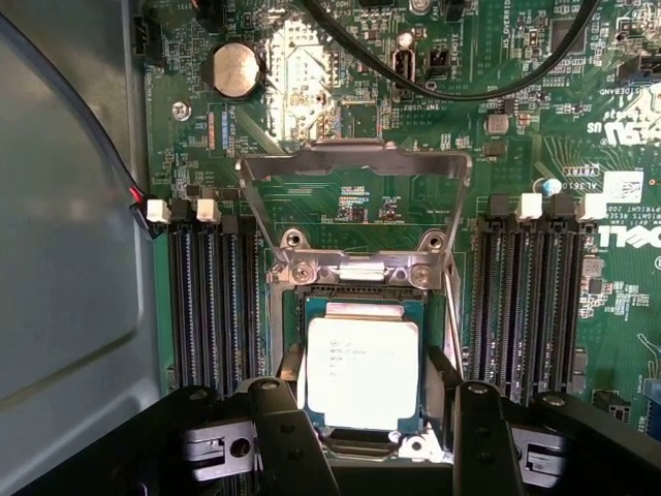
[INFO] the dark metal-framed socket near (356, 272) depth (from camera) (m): 0.16
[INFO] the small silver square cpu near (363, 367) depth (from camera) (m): 0.15
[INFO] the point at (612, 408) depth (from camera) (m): 0.15
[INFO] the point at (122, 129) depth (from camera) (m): 0.16
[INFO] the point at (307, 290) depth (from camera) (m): 0.16
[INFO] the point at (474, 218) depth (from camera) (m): 0.16
